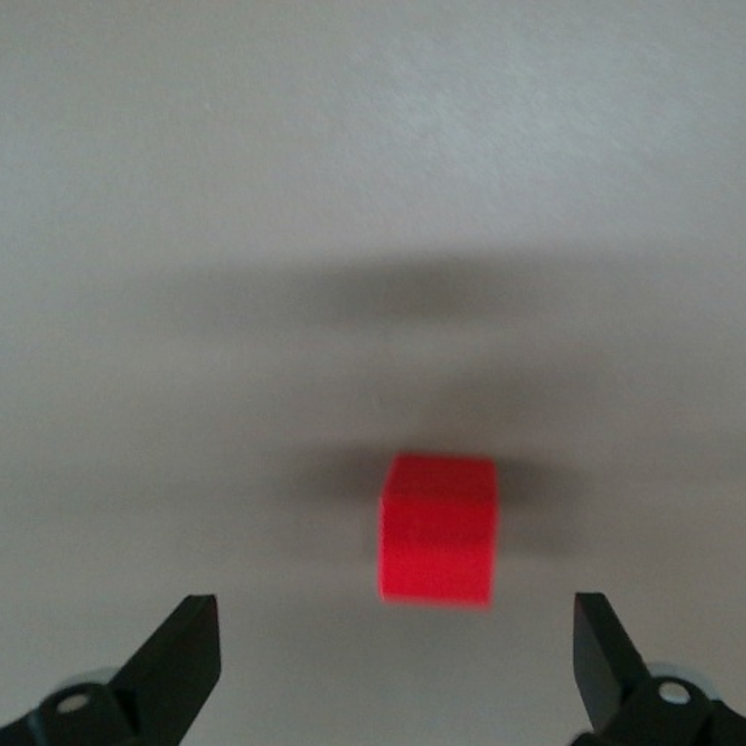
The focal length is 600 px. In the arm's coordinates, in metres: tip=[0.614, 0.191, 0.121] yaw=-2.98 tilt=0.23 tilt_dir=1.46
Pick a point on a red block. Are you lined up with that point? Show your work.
Red block: pixel (439, 513)
Spot straight below the gripper: (430, 421)
Error right in the image ≈ 0.007 m
Error up in the image ≈ -0.020 m
Image right, in the arm's axes = (cos(yaw), sin(yaw)) = (cos(-2.98), sin(-2.98)) = (-0.987, -0.161)
Image up, in the arm's axes = (-sin(yaw), cos(yaw)) = (0.161, -0.987)
Move = error right · image right + error up · image up = 0.007 · (-0.987, -0.161) + (-0.020) · (0.161, -0.987) = (-0.010, 0.019) m
Goal = tip + move = (0.614, 0.191) + (-0.010, 0.019) = (0.604, 0.210) m
Distance to move = √((-0.010)² + 0.019²) = 0.021 m
Lined up (within 0.02 m)? 0.021 ≥ 0.02, so no
